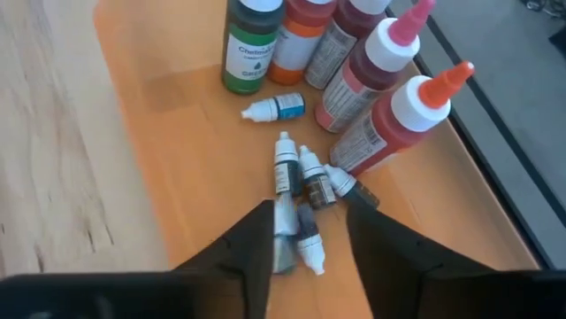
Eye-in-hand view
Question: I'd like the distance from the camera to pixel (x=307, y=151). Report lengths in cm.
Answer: 21.4 centimeters

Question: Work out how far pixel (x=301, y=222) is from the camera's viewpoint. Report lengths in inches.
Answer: 7.6 inches

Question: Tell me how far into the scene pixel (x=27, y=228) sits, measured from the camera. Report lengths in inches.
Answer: 6.6 inches

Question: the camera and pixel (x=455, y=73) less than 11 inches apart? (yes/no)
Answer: yes

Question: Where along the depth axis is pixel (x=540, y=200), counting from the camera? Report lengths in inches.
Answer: 54.8 inches

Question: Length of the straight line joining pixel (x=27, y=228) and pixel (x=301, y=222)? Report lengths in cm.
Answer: 16.4 centimeters

